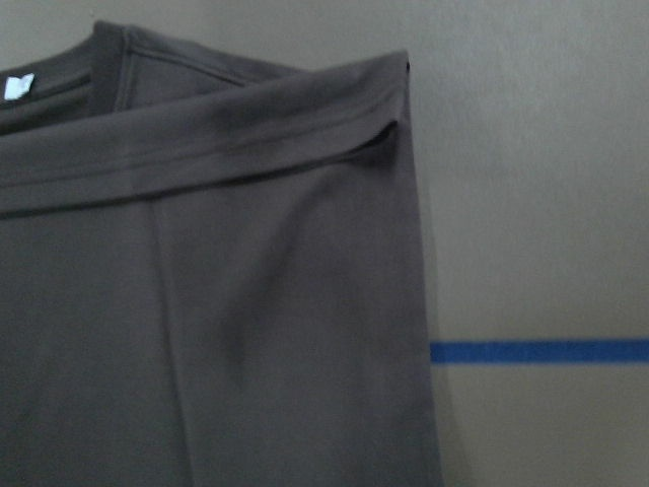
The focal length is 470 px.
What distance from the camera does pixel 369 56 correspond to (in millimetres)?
216

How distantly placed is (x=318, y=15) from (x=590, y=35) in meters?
0.120

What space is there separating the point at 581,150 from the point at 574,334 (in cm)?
7.5

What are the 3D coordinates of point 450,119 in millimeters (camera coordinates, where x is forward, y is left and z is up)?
(206, -55, 54)

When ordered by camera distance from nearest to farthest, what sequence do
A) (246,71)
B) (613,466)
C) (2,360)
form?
1. (613,466)
2. (246,71)
3. (2,360)

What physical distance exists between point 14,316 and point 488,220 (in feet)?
0.802

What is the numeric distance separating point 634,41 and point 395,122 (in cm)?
10.1

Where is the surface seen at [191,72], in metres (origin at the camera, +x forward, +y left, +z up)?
(0.236, 0.068, 0.085)

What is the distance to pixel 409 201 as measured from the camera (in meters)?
0.207

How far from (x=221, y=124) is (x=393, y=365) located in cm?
13.9

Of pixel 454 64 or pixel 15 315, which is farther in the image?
pixel 15 315

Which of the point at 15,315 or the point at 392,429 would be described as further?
the point at 15,315

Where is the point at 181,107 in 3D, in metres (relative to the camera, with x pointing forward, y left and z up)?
(0.235, 0.072, 0.068)

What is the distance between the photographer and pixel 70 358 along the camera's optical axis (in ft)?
0.782

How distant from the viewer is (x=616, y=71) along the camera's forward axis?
192mm

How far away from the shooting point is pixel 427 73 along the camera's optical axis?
210mm

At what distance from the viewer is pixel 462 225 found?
0.660 feet

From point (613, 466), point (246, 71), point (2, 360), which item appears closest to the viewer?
point (613, 466)

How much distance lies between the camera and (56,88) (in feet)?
0.837

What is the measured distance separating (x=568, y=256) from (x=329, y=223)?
10.1 cm

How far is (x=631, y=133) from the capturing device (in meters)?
0.189

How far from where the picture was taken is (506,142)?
200 mm

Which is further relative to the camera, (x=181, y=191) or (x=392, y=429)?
(x=181, y=191)
